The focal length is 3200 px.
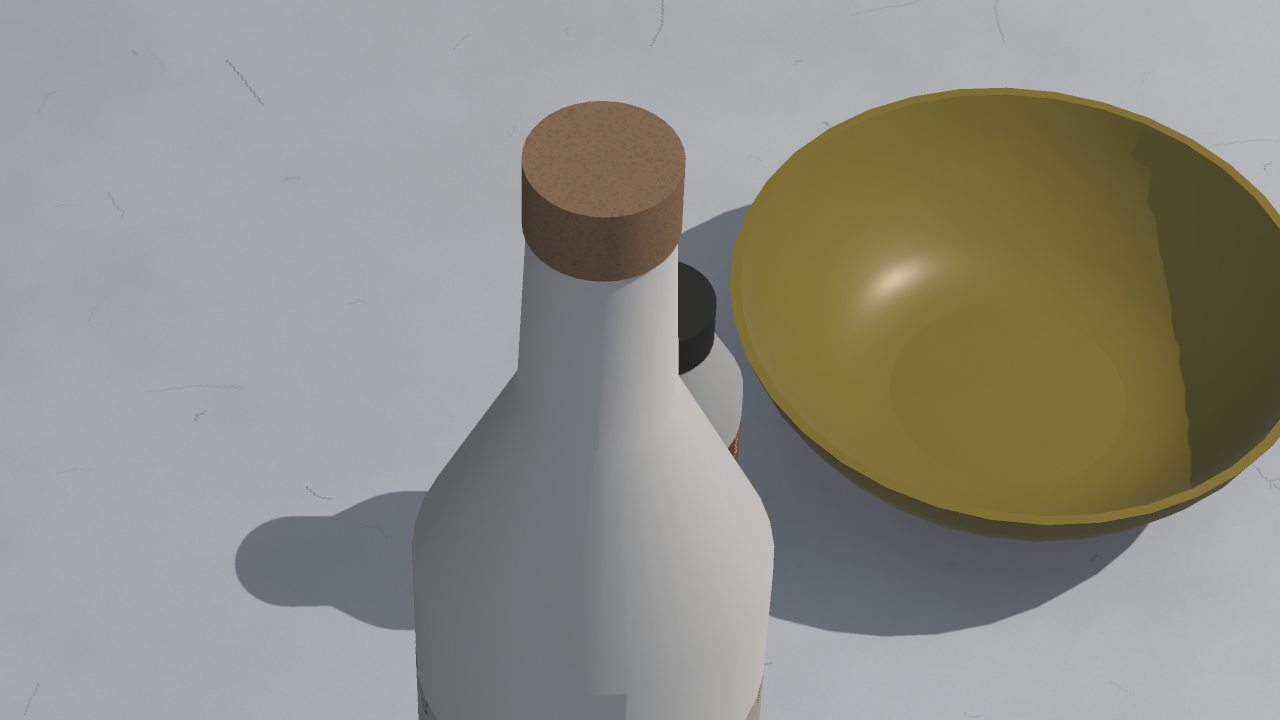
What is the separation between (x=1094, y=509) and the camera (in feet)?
2.979

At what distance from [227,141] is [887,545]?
0.255m

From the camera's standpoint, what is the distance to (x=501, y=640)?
0.646m

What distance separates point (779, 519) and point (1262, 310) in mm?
154

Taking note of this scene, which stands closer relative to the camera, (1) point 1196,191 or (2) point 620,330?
(2) point 620,330

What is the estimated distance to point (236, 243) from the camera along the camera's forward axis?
98.0cm

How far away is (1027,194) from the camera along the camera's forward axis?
973mm

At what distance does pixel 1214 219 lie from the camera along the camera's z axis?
0.950 metres

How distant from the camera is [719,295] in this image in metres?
0.971

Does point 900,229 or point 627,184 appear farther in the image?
point 900,229

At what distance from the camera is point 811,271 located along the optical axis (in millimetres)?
949

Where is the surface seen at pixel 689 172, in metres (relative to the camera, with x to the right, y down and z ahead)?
(0.016, -0.059, 1.006)

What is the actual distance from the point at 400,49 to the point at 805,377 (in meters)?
0.198

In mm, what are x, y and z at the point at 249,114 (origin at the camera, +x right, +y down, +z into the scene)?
(-124, -78, 1017)

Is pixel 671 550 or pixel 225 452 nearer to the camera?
pixel 671 550

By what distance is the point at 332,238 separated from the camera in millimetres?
983

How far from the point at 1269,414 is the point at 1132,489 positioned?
45mm
